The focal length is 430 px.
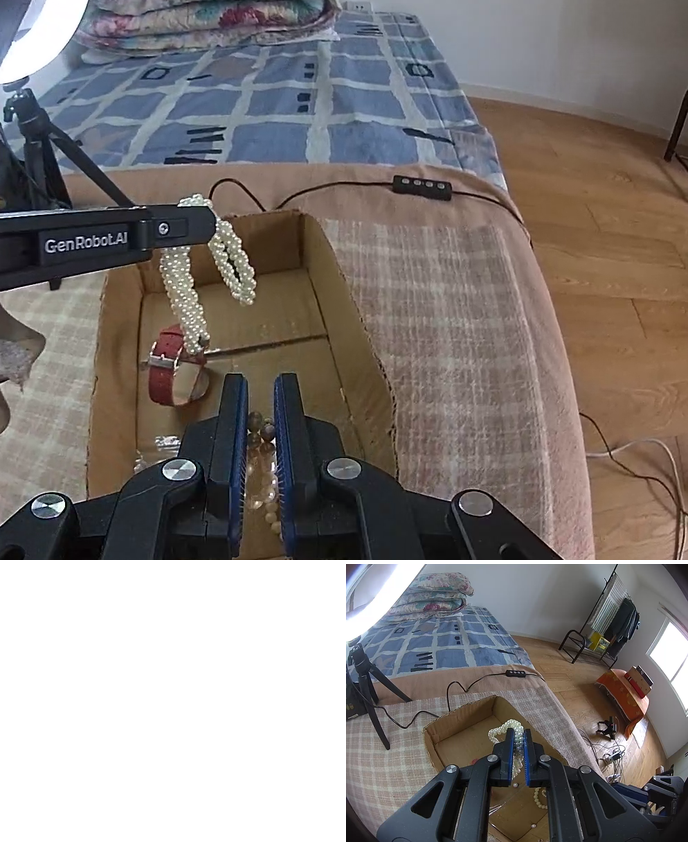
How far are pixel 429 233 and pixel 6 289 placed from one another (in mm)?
382

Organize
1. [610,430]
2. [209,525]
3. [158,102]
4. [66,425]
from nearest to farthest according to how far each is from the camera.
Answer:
[209,525] < [66,425] < [610,430] < [158,102]

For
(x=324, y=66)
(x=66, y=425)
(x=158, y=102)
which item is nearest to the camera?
(x=66, y=425)

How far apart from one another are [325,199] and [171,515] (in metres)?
0.42

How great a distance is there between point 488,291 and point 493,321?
34mm

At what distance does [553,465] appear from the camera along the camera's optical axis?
0.26m

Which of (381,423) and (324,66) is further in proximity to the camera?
(324,66)

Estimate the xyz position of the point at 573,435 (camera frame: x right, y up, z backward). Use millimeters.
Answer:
(189, -121, -289)

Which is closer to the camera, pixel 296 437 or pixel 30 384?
pixel 296 437

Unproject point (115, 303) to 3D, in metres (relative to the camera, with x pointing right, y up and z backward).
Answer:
(-0.173, -0.018, -0.291)

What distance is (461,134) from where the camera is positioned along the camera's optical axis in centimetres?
60.7

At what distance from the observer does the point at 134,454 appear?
252mm

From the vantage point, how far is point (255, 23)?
887 mm

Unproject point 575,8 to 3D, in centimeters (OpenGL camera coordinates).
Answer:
(91.3, 96.4, -116.4)

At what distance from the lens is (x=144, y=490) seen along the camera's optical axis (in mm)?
63

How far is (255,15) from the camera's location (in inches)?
34.38

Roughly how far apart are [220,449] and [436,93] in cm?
78.8

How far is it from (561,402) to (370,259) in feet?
0.71

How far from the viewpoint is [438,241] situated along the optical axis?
1.368 feet

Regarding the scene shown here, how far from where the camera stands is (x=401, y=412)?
0.29 metres

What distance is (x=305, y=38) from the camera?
0.94 metres

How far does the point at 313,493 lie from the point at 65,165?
0.66 meters

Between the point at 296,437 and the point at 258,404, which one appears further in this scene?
the point at 258,404
